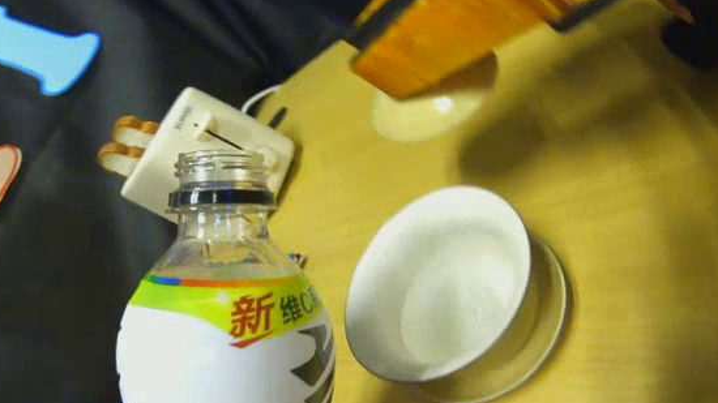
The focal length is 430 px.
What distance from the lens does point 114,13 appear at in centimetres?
64.9

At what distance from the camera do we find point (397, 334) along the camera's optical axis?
0.166 meters

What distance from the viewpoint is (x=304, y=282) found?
101mm

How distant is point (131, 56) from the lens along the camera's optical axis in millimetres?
670

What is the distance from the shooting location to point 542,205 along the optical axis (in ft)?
0.726

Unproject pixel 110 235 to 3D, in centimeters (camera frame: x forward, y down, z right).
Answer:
(61.7, 5.4, -41.9)

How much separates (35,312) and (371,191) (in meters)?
0.547

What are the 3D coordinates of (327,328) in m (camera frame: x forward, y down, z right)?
(0.100, 0.036, -0.007)

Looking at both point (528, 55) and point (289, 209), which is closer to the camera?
point (528, 55)

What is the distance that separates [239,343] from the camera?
0.258 ft

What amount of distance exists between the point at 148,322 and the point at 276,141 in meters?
0.414

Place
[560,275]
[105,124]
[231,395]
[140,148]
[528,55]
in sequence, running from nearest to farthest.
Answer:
[231,395]
[560,275]
[528,55]
[140,148]
[105,124]

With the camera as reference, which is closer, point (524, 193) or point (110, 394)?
point (524, 193)

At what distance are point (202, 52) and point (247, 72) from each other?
104 millimetres

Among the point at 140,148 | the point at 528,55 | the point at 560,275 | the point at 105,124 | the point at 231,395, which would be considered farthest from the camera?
the point at 105,124

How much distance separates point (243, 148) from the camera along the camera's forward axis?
1.446 feet

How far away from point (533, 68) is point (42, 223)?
0.709m

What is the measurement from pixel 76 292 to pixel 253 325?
0.639 meters

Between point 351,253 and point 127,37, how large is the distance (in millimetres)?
678

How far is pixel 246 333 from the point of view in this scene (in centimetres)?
8.0

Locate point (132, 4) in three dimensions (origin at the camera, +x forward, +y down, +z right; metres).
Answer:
(0.669, -0.479, -0.396)

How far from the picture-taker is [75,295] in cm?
53.7

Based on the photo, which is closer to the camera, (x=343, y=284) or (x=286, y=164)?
(x=343, y=284)
